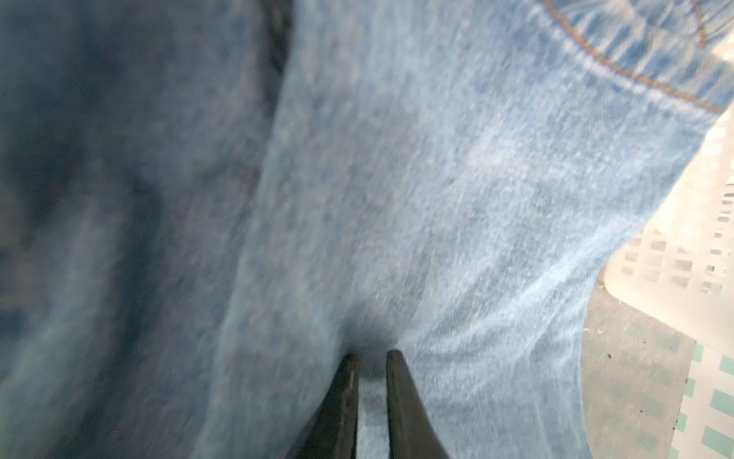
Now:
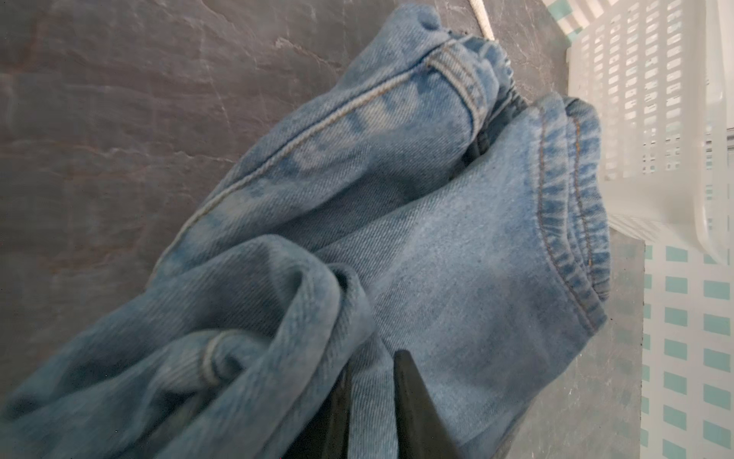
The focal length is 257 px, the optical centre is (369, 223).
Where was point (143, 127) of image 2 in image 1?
out of view
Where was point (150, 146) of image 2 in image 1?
out of view
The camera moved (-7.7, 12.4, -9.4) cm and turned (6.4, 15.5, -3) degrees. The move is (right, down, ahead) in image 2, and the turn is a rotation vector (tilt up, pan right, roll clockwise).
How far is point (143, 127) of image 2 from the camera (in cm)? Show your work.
Same point in image 1: out of view, so can't triangulate
Depth ≈ 8.6 cm
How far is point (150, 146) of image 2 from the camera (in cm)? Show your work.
Same point in image 1: out of view, so can't triangulate
Depth ≈ 8.7 cm
